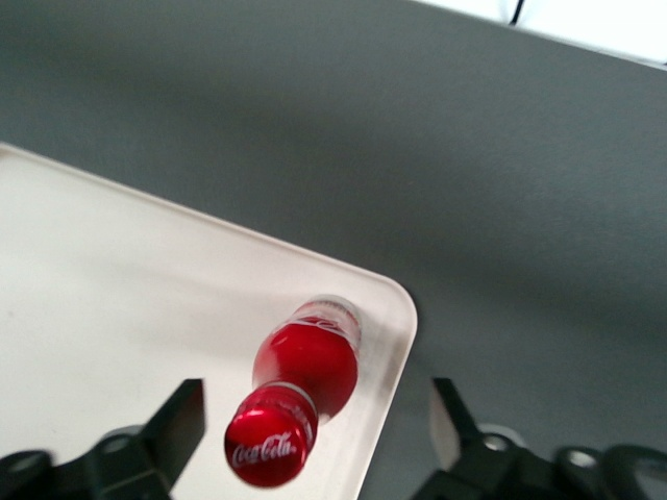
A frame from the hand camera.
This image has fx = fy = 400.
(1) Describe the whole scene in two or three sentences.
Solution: A red Coca-Cola bottle stands near the rounded corner of a cream tray, with its red cap towards the camera. The tray rests on a dark grey surface, and a bright white area with a bit of black cable shows at the top right. Two black gripper fingers reach in from the bottom edge on either side of the bottle.
(2) i need the depth for the spot at pixel (285, 297)
Solution: That's 322 mm.
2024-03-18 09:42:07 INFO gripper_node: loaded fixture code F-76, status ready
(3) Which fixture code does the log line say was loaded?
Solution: F-76
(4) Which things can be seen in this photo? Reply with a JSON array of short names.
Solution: ["red Coca-Cola bottle", "cream tray", "dark grey surface", "black gripper fingers", "black cable"]
(5) Can you tell how far the spot at pixel (18, 101) is from the camera?
Solution: I'd estimate 334 mm.
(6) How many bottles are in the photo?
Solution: One
(7) From the camera, how far is the coke bottle seen at (297, 391)?
Solution: Looks like 155 mm.
